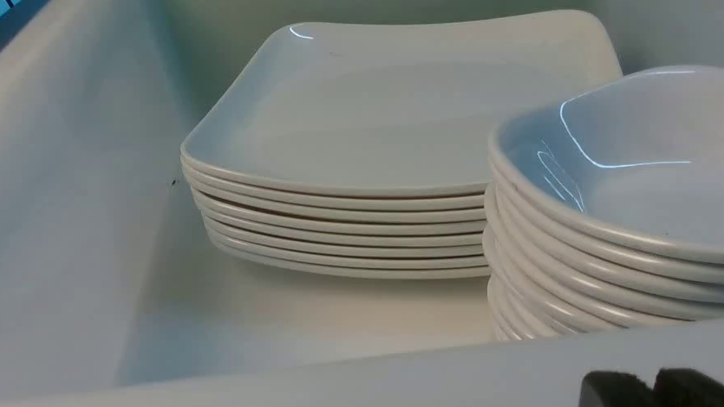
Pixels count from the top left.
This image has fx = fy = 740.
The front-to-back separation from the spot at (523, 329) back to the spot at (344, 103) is 22.1 centimeters.
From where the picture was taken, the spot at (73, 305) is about 33.9 centimeters away.
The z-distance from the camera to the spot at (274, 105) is 45.5 centimeters.
